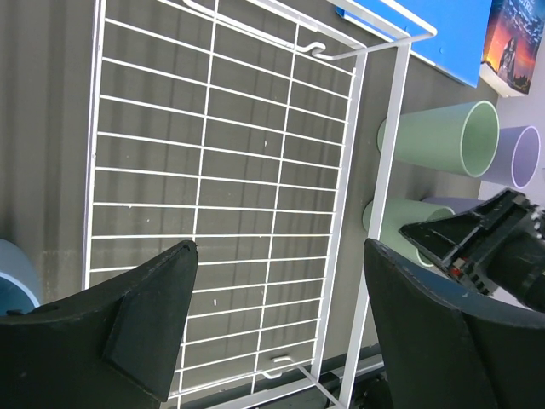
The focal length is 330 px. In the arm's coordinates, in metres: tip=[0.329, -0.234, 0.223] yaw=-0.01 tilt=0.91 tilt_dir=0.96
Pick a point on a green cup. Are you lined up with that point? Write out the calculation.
Green cup: pixel (453, 140)
Where the gripper would land if lowered vertically: (155, 197)
Offset right in the image ≈ 0.293 m
Offset up in the image ≈ 0.052 m
Image right, in the arm's axes = (cos(yaw), sin(yaw)) = (cos(-0.01), sin(-0.01)) = (1.000, -0.010)
Image up, in the arm's axes = (-sin(yaw), cos(yaw)) = (0.010, 1.000)
Move = offset right × image right + offset up × image up = 0.293 × (1.000, -0.010) + 0.052 × (0.010, 1.000) = (0.294, 0.049) m
Goal = tip + move = (0.329, -0.234) + (0.294, 0.049) = (0.623, -0.185) m
Length of the move = √(0.294² + 0.049²) = 0.298 m
Lined up (within 0.02 m)? 0.298 ≥ 0.02, so no
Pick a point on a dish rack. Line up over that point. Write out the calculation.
Dish rack: pixel (182, 210)
Where the gripper would land if lowered vertically: (155, 197)
Offset right in the image ≈ 0.026 m
Offset up in the image ≈ -0.017 m
Image right, in the arm's axes = (cos(yaw), sin(yaw)) = (cos(-0.01), sin(-0.01)) = (1.000, -0.010)
Image up, in the arm's axes = (-sin(yaw), cos(yaw)) = (0.010, 1.000)
Move = offset right × image right + offset up × image up = 0.026 × (1.000, -0.010) + (-0.017) × (0.010, 1.000) = (0.026, -0.017) m
Goal = tip + move = (0.329, -0.234) + (0.026, -0.017) = (0.355, -0.251) m
Length of the move = √(0.026² + (-0.017)²) = 0.031 m
Lined up to begin with (within 0.02 m)? 0.031 ≥ 0.02, so no
